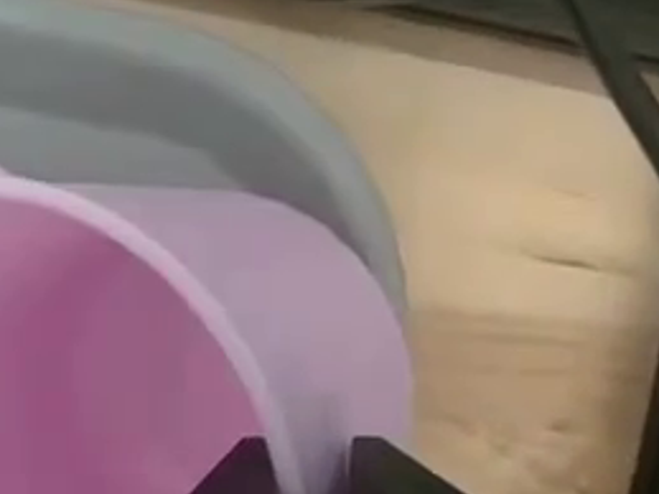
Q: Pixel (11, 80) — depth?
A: I'd say 0.183 meters.
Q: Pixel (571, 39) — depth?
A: I'd say 0.215 meters.
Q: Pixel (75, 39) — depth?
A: I'd say 0.178 meters.
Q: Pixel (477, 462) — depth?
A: I'd say 0.220 meters.
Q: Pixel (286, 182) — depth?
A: I'd say 0.203 meters.
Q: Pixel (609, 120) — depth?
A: I'd say 0.226 meters.
